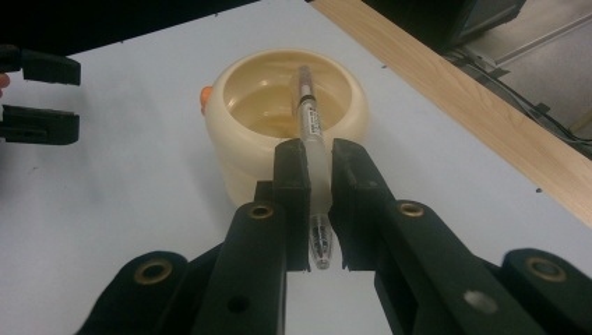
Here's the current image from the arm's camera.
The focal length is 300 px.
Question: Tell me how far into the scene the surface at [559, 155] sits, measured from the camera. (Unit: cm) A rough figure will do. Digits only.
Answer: 32

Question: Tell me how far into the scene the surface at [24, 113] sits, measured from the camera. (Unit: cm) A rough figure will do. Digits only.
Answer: 20

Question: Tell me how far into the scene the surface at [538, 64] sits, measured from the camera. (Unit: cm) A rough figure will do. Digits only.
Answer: 161

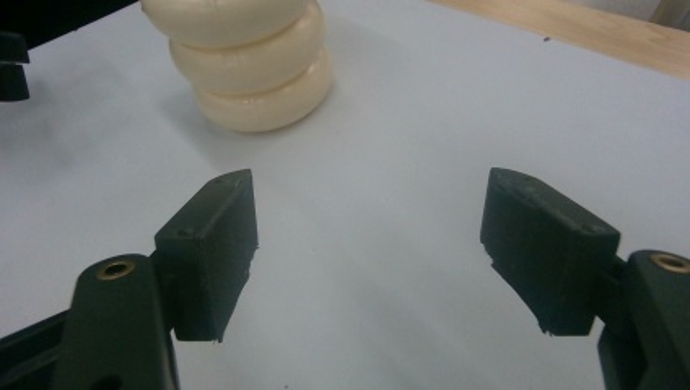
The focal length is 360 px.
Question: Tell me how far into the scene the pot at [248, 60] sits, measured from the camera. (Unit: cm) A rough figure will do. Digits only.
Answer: 20

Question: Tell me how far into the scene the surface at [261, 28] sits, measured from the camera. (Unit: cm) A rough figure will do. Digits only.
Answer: 19

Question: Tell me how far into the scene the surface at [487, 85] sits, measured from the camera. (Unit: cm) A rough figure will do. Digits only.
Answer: 26

